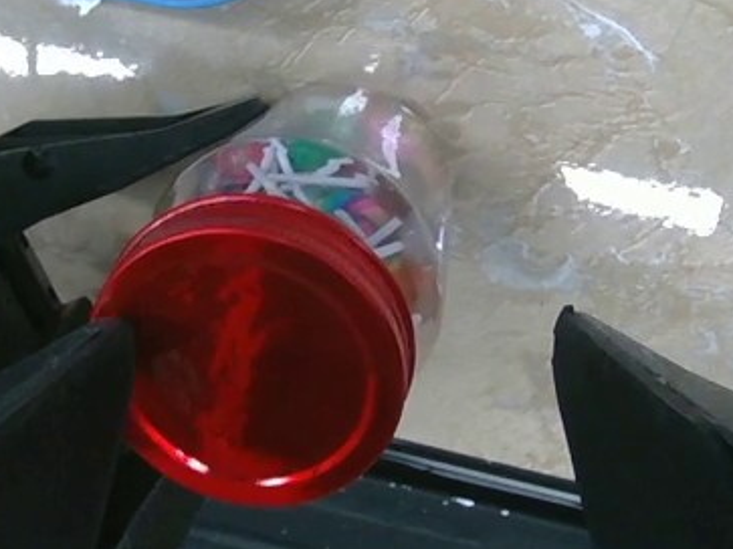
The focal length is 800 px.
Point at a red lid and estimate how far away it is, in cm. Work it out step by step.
Pixel: (273, 325)
Edge pixels: (218, 196), (303, 501)
Size in pixels = √((303 - 218)² + (501 - 196)²) = 317 px
Physical size ≈ 6.3 cm
Distance from the camera = focal length · physical size / size in pixels = 800 · 6.3 / 317 = 15.9 cm
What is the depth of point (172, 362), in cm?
15.7
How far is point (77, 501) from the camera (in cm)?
11.6
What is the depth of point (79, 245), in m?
0.294
